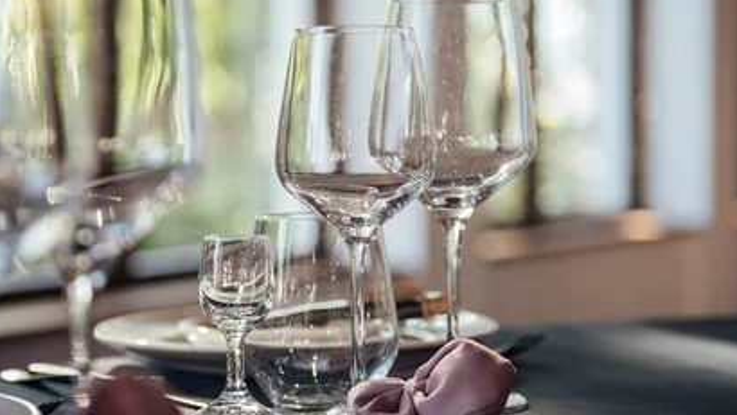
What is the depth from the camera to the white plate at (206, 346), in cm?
106.5
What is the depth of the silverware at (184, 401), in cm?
89.9
